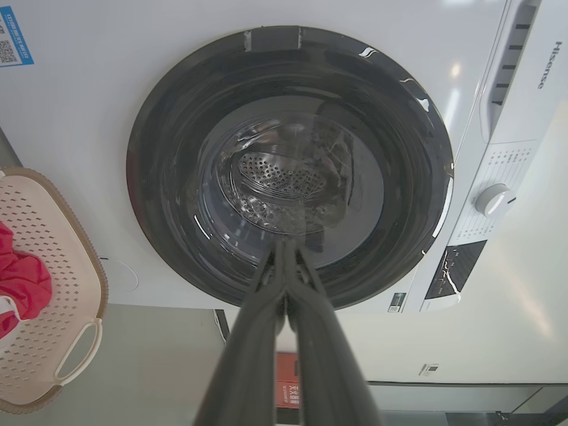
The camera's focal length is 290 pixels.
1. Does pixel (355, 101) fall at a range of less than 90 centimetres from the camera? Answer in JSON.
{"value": true}
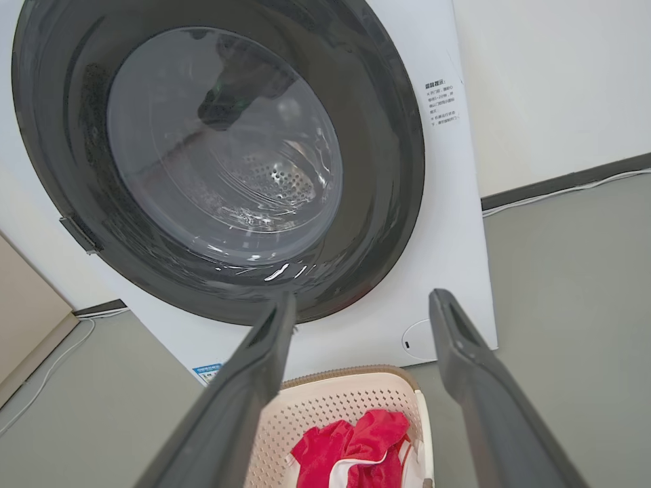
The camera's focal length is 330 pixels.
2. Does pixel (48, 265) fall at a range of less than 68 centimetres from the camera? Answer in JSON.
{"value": false}
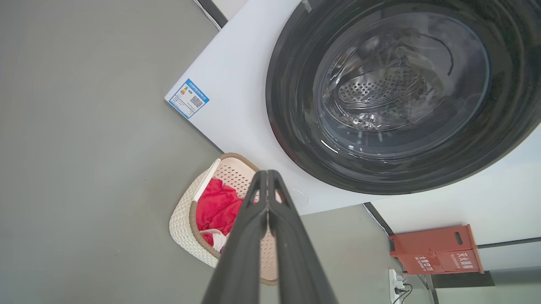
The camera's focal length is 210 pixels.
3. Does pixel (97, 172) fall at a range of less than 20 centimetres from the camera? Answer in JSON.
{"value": false}
